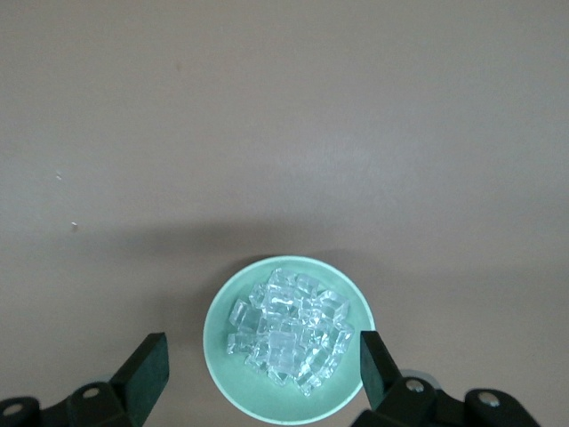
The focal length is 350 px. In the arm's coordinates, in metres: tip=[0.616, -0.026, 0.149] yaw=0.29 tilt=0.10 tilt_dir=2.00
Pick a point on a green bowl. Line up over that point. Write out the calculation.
Green bowl: at (269, 402)
Going straight down, the gripper lands at: (274, 283)
Offset right in the picture ≈ -0.005 m
Offset up in the picture ≈ -0.100 m
Picture right, in the arm's axes = (cos(yaw), sin(yaw)) = (cos(0.29), sin(0.29)) = (0.958, 0.286)
Picture up, in the arm's axes = (-sin(yaw), cos(yaw)) = (-0.286, 0.958)
Move = offset right × picture right + offset up × picture up = -0.005 × (0.958, 0.286) + (-0.100) × (-0.286, 0.958) = (0.024, -0.097) m
Goal = tip + move = (0.616, -0.026) + (0.024, -0.097) = (0.640, -0.123) m
Distance to move = √(0.024² + (-0.097)²) = 0.100 m
Lined up before the move (within 0.02 m)? 0.100 ≥ 0.02, so no
